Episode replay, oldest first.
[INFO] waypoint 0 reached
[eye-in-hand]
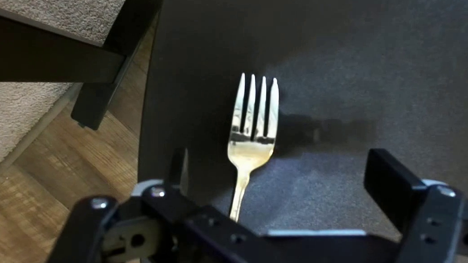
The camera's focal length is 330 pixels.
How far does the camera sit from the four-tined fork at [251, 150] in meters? About 0.192 m.
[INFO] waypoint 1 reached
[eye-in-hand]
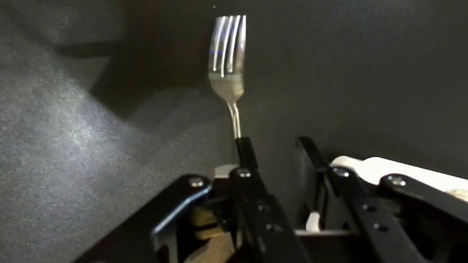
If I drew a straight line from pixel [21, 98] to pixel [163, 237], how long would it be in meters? 0.161 m or so.
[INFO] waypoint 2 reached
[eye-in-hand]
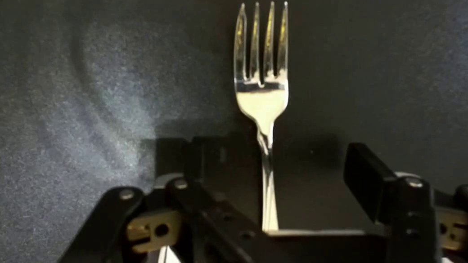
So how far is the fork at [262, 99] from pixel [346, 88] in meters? About 0.045 m apart.
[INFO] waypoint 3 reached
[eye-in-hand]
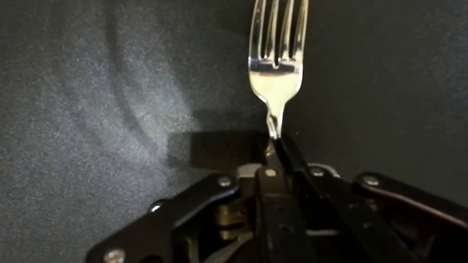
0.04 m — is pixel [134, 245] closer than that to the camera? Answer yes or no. No.
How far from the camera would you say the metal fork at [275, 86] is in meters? It's 0.166 m away.
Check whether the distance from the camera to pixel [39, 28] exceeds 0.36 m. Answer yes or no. No.
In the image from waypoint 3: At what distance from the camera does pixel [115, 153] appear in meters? Looks like 0.172 m.
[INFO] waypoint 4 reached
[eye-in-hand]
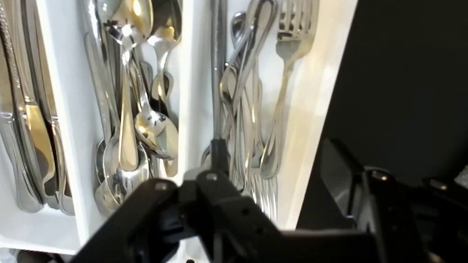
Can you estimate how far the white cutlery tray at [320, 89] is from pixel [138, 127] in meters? I'd say 0.148 m.
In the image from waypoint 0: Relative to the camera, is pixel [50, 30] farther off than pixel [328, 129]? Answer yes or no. Yes.
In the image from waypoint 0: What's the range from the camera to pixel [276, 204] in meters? Close to 0.211 m.
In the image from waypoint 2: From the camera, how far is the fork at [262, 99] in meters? Approximately 0.169 m.
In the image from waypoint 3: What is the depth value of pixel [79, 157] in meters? 0.171 m or so.
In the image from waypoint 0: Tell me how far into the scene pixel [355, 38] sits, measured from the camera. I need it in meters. 0.200 m from the camera.
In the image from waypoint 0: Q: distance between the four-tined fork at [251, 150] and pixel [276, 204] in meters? Estimated: 0.044 m.
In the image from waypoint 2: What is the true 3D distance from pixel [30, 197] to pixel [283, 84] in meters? Just about 0.140 m.
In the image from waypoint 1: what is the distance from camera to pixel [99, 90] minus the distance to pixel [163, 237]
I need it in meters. My estimate is 0.119 m.
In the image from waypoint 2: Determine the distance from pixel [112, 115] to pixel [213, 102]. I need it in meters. Somewhere around 0.051 m.
